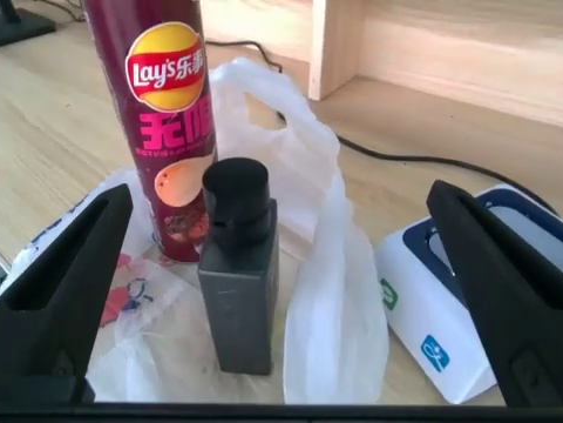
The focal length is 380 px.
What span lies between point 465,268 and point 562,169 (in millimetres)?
388

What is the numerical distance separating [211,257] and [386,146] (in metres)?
0.318

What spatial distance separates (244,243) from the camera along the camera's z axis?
0.605ft

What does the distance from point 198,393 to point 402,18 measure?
0.476 m

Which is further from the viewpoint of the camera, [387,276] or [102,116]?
[102,116]

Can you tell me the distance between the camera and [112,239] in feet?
0.330

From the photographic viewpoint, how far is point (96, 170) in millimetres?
377

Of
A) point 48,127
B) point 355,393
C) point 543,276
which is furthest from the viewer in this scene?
point 48,127

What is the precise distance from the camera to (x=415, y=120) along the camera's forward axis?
0.484 meters

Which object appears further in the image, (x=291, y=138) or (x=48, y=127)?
(x=48, y=127)

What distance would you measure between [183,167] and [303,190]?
0.324 feet

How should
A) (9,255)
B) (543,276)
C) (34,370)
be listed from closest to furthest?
(34,370) < (543,276) < (9,255)

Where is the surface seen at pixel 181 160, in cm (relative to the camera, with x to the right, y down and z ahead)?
(-6.7, -3.4, 25.0)

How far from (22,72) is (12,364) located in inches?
27.35

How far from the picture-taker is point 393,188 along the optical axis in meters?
0.383

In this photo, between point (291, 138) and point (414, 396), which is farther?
point (291, 138)

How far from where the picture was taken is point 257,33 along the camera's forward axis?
0.634 metres

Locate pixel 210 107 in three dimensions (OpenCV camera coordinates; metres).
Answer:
(-0.048, -0.070, 0.255)

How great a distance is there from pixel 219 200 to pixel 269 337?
8.7 centimetres

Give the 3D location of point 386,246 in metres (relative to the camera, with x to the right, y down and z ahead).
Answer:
(0.069, 0.023, 0.259)

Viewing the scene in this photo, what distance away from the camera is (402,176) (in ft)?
1.309

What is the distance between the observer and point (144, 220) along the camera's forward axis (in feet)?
1.012

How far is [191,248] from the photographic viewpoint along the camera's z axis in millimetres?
299
